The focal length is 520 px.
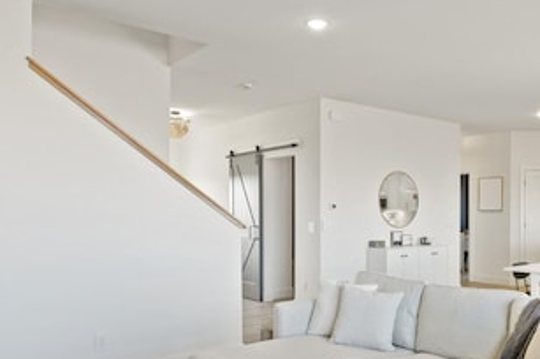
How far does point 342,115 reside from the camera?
678cm

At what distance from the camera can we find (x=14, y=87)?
13.1 ft

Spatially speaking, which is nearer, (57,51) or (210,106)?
(57,51)

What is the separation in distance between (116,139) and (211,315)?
5.47 feet

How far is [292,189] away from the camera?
772 centimetres

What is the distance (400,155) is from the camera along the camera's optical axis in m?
7.35

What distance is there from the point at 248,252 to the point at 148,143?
11.1ft

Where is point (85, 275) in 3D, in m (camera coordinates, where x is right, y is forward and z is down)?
(-1.30, 4.17, 0.72)

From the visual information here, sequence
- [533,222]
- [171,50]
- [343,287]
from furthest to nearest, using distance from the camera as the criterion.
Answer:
1. [533,222]
2. [171,50]
3. [343,287]

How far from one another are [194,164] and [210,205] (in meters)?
4.80

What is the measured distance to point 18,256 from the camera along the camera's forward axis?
393 centimetres

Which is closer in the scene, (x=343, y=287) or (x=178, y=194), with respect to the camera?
(x=343, y=287)

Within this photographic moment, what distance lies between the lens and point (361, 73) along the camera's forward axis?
5469mm

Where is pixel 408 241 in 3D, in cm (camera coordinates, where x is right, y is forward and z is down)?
(202, 728, 90)

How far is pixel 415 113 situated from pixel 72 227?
4.98 m

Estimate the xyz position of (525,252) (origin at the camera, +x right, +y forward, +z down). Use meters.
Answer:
(4.49, 8.48, 1.28)

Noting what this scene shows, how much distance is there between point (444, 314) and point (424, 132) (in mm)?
5006

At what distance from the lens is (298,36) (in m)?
4.47

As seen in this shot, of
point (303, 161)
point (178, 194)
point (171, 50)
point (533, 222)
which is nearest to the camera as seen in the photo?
point (178, 194)

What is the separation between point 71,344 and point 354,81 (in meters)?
3.72

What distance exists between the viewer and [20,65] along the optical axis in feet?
13.2

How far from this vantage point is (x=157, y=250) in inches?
177

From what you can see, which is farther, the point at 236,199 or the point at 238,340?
the point at 236,199
